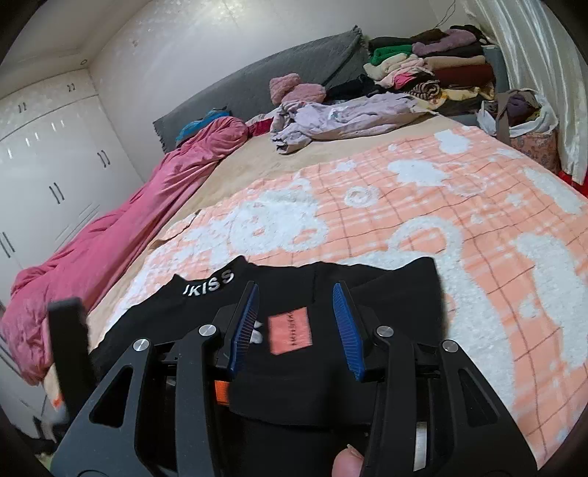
more distant: the spot at pixel (102, 188) or the spot at pixel (285, 173) = spot at pixel (102, 188)
camera depth of the spot at pixel (242, 106) (cm) = 170.7
camera-to-spot at pixel (464, 227) distance (cm) = 22.2
the spot at pixel (464, 227) to the spot at pixel (242, 106) dist (cm) = 195.7
